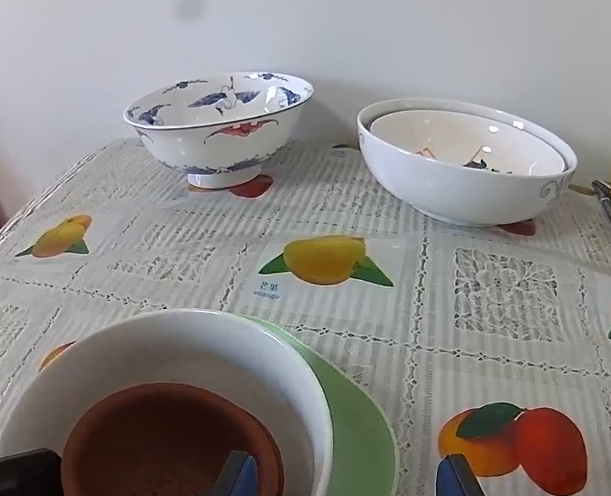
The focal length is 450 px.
Where along the depth axis is the spot at pixel (411, 22), counting from the camera? Roughly is fine. Reply in plain English.
Answer:
43 cm, roughly.
So how far is the spot at pixel (435, 1) from the spot at pixel (411, 429)? Roughly is fine. Reply in plain English.
Answer:
Roughly 42 cm.
what is distance of the spot at pixel (435, 1) to the camera
Roughly is fine. Reply in plain English.
Answer:
The spot at pixel (435, 1) sits about 41 cm away.
Need to know the nearer one: the spot at pixel (73, 274) or the spot at pixel (560, 410). Reply in plain English.
Answer:
Going with the spot at pixel (560, 410).
What's the distance from my viewpoint to the spot at pixel (337, 138)? Roughly is fine. Reply in plain English.
Answer:
The camera is 51 cm from the spot at pixel (337, 138).
